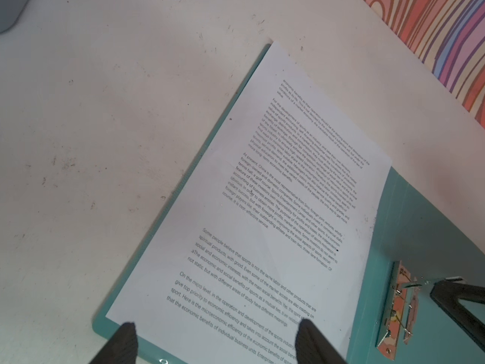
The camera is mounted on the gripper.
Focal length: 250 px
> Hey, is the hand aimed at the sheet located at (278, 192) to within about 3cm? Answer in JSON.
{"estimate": false}
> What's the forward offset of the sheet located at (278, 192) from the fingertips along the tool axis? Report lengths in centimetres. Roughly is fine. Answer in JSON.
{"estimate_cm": 16}
